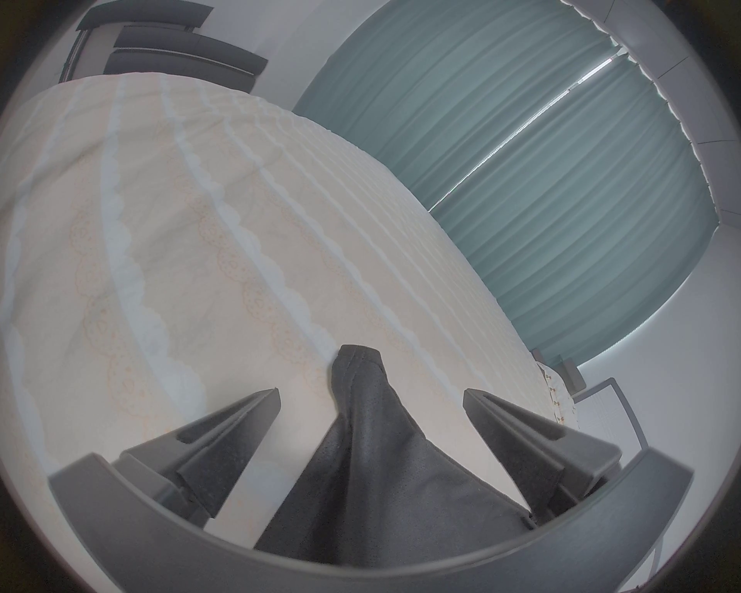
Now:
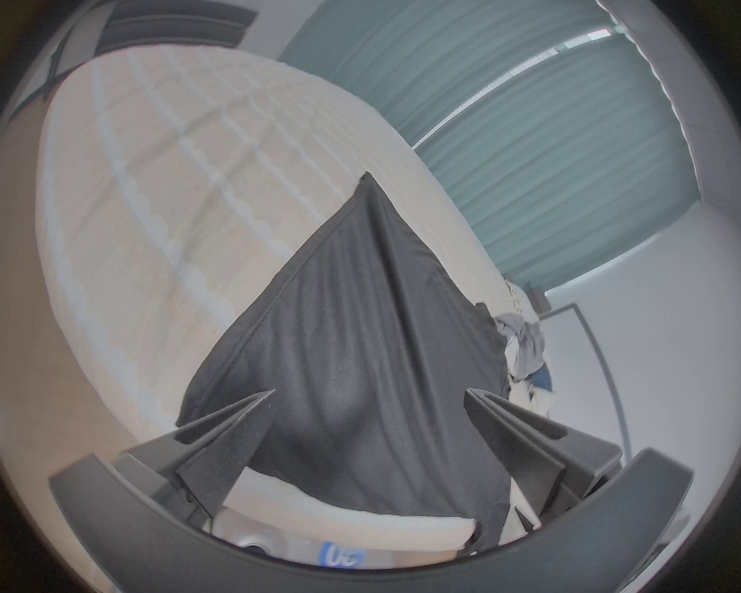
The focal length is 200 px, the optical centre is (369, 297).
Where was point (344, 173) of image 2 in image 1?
[275, 329]
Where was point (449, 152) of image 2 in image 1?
[470, 214]
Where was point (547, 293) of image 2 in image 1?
[580, 367]
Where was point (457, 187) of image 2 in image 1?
[480, 253]
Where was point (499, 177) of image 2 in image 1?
[527, 240]
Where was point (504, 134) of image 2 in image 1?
[530, 190]
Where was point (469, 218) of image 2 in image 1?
[494, 289]
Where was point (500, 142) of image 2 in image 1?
[526, 199]
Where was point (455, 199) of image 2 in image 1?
[478, 268]
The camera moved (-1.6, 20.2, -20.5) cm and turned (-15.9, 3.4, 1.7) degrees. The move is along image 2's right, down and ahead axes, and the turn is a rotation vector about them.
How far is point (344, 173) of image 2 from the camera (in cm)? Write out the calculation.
Same point in image 1: (275, 329)
Lens distortion: too large to triangulate
Depth: about 30.8 cm
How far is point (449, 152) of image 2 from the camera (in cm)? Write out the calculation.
Same point in image 1: (470, 214)
Lens distortion: too large to triangulate
Depth: about 120.1 cm
